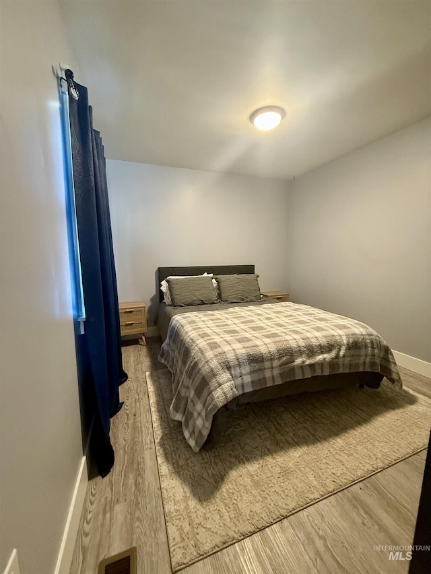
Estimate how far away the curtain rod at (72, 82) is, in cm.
124.2
